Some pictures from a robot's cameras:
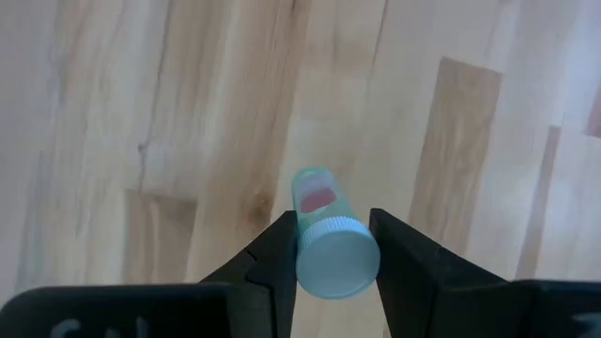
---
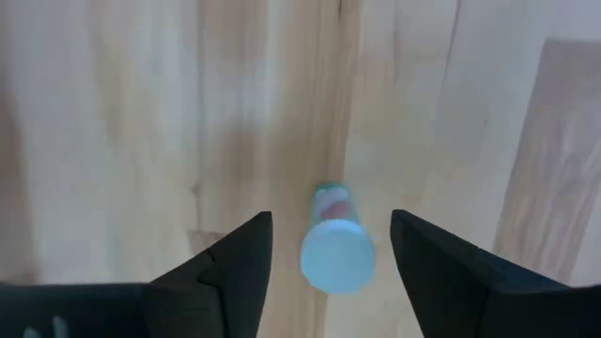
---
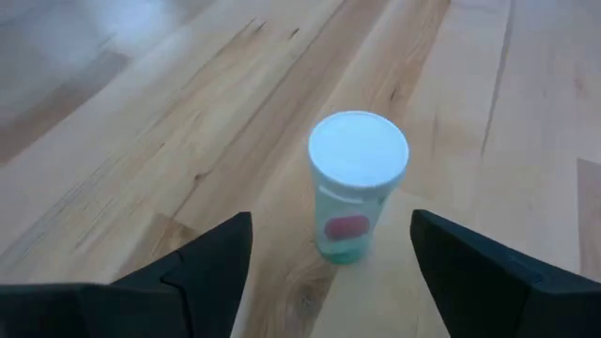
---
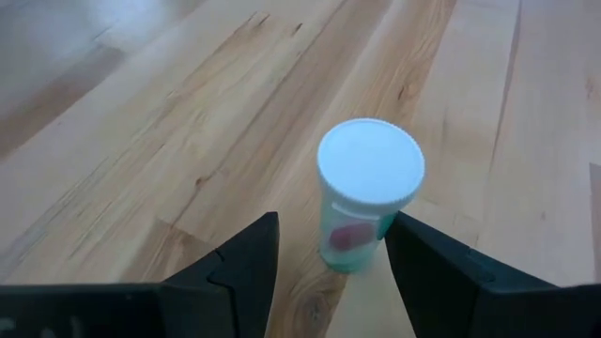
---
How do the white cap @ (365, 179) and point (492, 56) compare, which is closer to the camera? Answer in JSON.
{"answer": "white cap @ (365, 179)"}

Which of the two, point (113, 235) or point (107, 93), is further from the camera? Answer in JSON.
{"answer": "point (107, 93)"}

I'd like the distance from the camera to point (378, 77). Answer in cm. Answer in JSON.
{"answer_cm": 18.6}

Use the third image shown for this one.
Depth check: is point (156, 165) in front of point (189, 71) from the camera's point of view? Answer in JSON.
{"answer": true}

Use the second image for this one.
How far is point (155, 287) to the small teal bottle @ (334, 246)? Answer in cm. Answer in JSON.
{"answer_cm": 7.1}

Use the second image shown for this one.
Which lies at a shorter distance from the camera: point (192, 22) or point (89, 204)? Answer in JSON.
{"answer": "point (192, 22)"}

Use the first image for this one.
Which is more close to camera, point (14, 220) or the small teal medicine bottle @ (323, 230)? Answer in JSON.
{"answer": "small teal medicine bottle @ (323, 230)"}

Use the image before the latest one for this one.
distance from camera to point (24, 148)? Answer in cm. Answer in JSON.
{"answer_cm": 16.3}

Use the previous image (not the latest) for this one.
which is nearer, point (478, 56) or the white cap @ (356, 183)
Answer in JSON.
{"answer": "white cap @ (356, 183)"}

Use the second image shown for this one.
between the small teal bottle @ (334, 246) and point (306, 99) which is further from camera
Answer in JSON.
{"answer": "point (306, 99)"}

